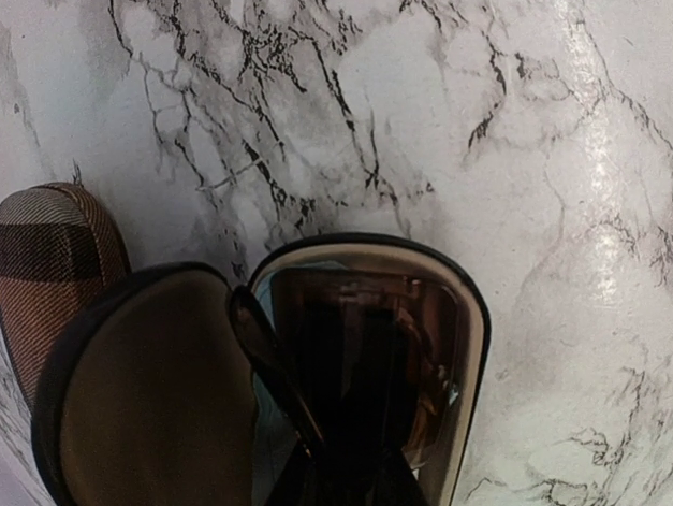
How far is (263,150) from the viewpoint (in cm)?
9.5

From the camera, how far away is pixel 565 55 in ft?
0.237

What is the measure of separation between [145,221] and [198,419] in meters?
0.065

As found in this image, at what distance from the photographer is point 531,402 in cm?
9.9

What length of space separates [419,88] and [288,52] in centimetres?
3.6

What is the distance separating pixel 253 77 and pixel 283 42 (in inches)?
0.50

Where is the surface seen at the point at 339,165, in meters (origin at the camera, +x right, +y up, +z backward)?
(0.001, 0.023, -0.092)

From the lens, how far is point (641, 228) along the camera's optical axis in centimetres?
7.9

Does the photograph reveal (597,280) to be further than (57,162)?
No

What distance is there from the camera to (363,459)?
7.3 centimetres

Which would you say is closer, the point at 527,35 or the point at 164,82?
the point at 527,35

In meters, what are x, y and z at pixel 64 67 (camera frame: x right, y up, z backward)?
(-0.105, 0.072, -0.100)

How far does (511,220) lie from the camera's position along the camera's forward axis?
87mm

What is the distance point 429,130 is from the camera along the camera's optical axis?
85 millimetres

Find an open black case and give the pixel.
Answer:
(479, 348)

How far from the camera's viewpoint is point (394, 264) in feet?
0.242

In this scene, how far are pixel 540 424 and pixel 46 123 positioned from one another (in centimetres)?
21.7
